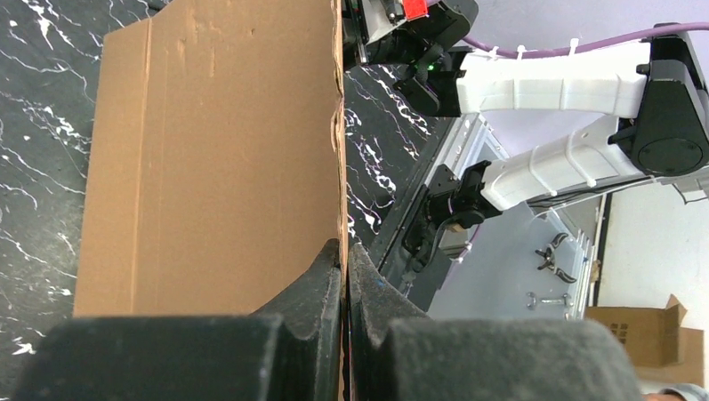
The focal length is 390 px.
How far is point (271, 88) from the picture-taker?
196 millimetres

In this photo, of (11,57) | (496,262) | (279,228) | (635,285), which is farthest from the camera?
(635,285)

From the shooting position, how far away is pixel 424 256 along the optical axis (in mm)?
671

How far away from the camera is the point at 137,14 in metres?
0.476

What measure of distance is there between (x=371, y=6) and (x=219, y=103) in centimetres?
19.6

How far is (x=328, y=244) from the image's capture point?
135 millimetres

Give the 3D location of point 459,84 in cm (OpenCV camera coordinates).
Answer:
(11.9, -13.2, 43.7)

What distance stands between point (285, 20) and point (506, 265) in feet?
2.467

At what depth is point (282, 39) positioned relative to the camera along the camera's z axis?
0.196 metres

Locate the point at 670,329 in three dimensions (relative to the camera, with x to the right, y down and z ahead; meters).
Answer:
(1.611, 0.658, 1.951)

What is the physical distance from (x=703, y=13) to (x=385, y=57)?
488 millimetres

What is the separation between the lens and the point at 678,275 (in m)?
2.237

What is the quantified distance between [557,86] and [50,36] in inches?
21.69

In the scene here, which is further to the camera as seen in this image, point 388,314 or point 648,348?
point 648,348

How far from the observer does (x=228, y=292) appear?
18.5 cm

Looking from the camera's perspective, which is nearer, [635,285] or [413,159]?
[413,159]

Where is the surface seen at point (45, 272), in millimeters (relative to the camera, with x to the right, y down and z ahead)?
(-305, 71, 372)

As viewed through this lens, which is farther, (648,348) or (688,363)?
(648,348)

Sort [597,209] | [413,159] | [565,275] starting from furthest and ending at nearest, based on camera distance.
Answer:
[597,209] → [565,275] → [413,159]

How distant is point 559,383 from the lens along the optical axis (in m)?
0.030

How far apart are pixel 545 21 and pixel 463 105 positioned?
0.339m

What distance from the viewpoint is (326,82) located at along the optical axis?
0.172m

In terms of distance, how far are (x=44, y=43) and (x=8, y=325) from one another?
0.296m
